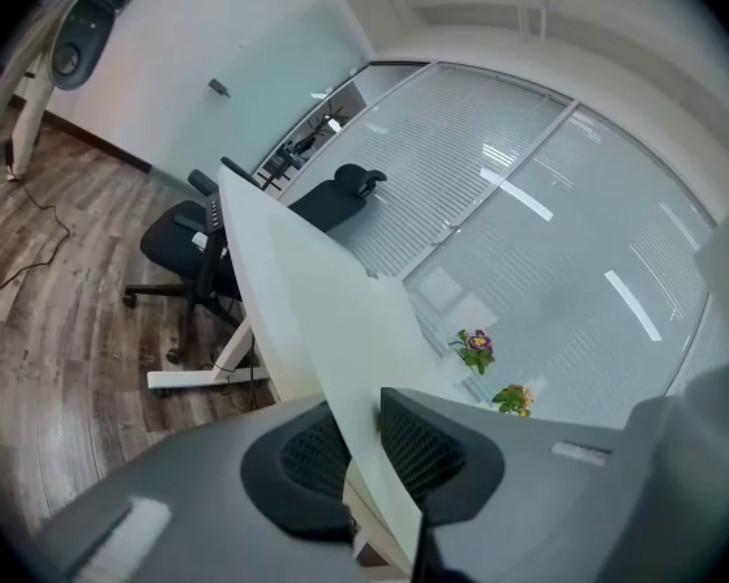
For my depth test, please say which of point x=389, y=197 and point x=230, y=363 is the farther object. Answer in a sentence.
In terms of distance to the camera, between point x=389, y=197 and point x=230, y=363 the larger belongs to point x=389, y=197.
Tell me the distance from the viewpoint to point x=518, y=358. Tell me briefly.
The scene depth at point x=518, y=358 is 514 mm.
Which is closer to where the photo was taken from, point x=466, y=269 or point x=514, y=335? Answer in a sentence.
Comparing point x=466, y=269 and point x=514, y=335, the smaller distance from the camera belongs to point x=514, y=335.
So how far away from us is point x=193, y=211 in this picture? Tell me briefly.
The range from the camera to point x=193, y=211 is 713 mm.
Point x=200, y=393 — depth? Answer in a sentence.
In this image, the depth of point x=200, y=393 is roughly 611 mm.
Kindly provide the distance between point x=230, y=363 and point x=466, y=269. Tell me briefly.
The Euclidean distance from point x=230, y=363 to point x=466, y=269 measures 973 mm.
